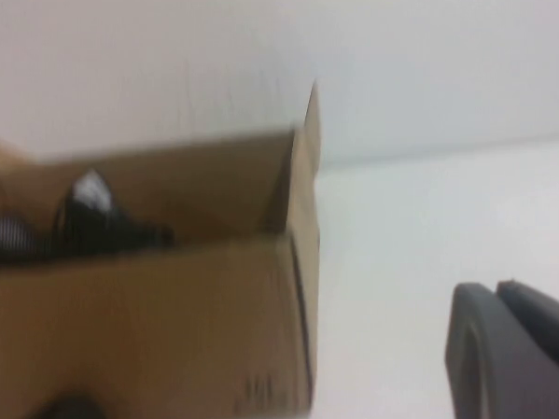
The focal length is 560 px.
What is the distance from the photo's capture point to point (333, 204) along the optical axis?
667mm

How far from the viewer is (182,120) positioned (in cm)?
77.1

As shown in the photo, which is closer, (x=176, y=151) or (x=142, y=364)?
(x=142, y=364)

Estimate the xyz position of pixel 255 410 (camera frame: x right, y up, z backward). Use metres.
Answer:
(-0.017, -0.138, -0.386)

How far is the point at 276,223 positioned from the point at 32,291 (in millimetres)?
259

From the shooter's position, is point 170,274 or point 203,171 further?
point 203,171

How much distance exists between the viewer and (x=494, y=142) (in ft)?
2.521

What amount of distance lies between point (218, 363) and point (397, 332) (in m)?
0.144

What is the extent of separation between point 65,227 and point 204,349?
18.5 centimetres

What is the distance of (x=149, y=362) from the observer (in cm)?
37.7

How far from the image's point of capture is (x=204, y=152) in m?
0.539

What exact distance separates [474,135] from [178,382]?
21.67 inches

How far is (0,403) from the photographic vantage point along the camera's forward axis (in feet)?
1.300

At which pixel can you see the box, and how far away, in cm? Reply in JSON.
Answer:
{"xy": [170, 332], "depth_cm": 36.7}

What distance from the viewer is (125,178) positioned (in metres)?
0.553

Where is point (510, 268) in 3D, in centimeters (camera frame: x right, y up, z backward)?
(20.0, -5.1, -49.2)

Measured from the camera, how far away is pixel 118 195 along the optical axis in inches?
22.06

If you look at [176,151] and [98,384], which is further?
[176,151]
